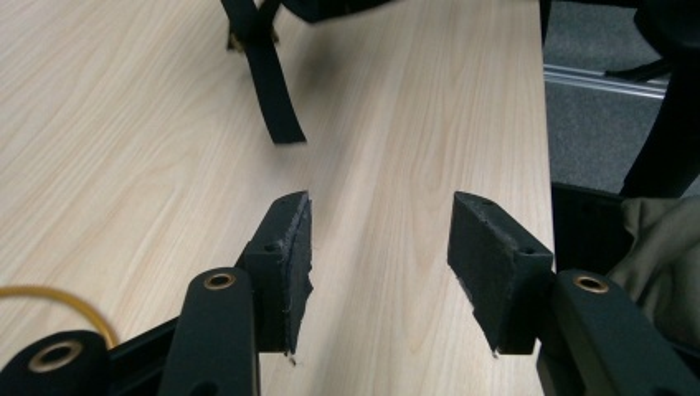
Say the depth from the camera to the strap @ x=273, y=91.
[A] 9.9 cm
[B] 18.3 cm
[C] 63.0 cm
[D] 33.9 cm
B

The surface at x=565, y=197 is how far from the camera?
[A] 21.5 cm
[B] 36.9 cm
B

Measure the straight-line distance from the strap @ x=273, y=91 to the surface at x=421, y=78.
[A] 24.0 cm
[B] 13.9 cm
B

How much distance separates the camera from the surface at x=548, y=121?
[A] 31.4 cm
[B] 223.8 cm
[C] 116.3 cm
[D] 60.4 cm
C

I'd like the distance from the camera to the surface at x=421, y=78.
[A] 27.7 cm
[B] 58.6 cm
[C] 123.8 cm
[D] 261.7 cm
A

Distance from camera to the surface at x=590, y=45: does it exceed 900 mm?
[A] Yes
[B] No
A

